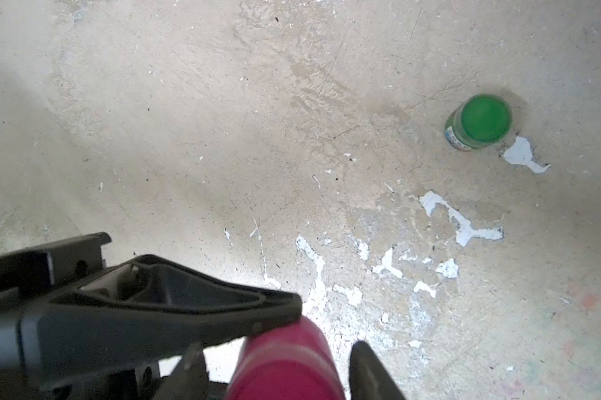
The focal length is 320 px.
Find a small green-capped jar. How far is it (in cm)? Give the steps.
Location: (479, 122)
Opposite edges: (468, 99), (486, 147)
Size in pixels = √((486 − 468)² + (147 − 99)²) = 51 px
Actual size ≈ 3.3 cm
Distance from the camera = focal length × actual size ÷ size in pixels = 320 × 3.3 ÷ 51 = 20.7 cm
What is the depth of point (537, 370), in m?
0.23
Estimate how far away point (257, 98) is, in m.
0.29
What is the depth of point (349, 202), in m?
0.27
